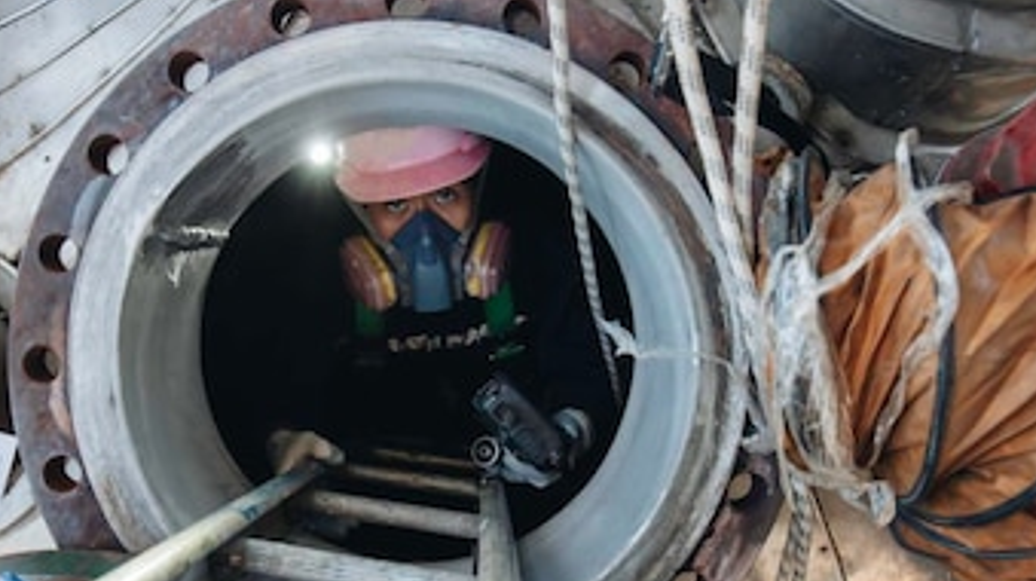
1. Which of the circular flange @ (x=233, y=154) and the hard hat is the camera farther from?
The hard hat
2. Which object, the surface at (x=1034, y=233) or the surface at (x=120, y=499), has more distance to the camera?
The surface at (x=120, y=499)
3. What's the depth to the surface at (x=368, y=65)?
130 cm
4. Please compute the straight-line distance between the hard hat @ (x=407, y=163) and the circular flange @ (x=233, y=154).
40 cm
5. What depth would a depth sensor at the camera report for the surface at (x=707, y=469)?
125 cm
